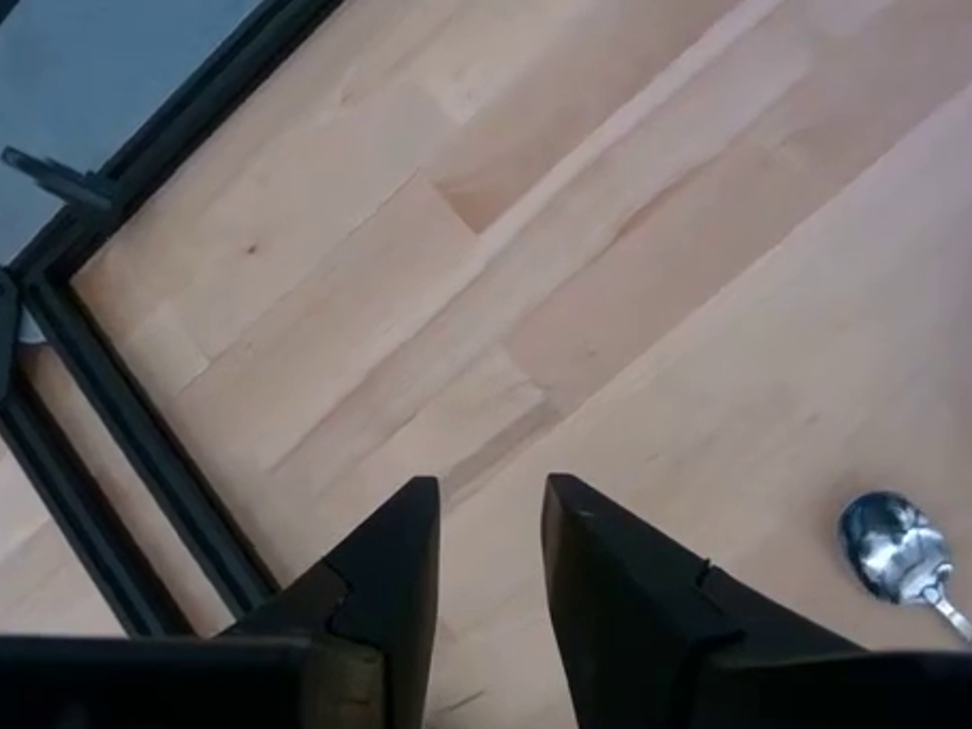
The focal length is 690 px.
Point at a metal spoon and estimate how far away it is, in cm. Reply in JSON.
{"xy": [898, 554], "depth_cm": 27.4}
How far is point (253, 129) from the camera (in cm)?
37.5
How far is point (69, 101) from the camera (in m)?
1.441
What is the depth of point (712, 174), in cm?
31.5
